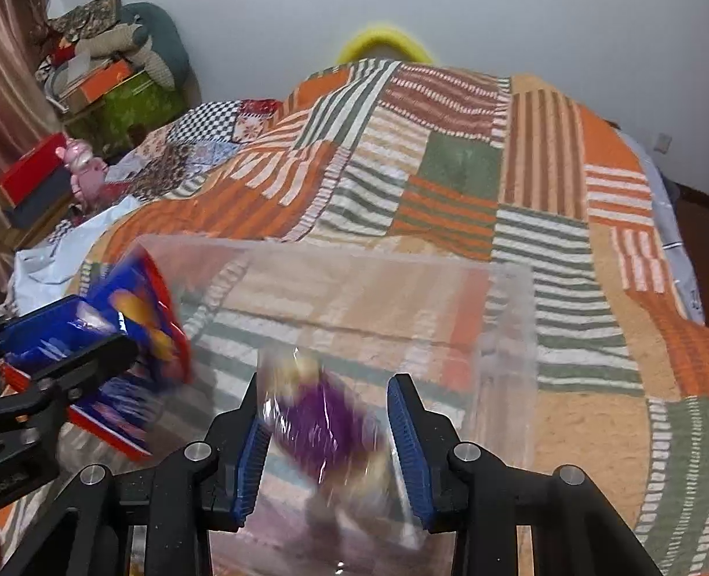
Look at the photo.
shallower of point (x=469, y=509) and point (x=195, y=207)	point (x=469, y=509)
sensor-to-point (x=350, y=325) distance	24 centimetres
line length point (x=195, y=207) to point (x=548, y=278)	39 centimetres
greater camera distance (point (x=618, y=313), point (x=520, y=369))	point (x=618, y=313)
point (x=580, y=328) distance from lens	24 centimetres
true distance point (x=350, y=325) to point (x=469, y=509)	19 centimetres
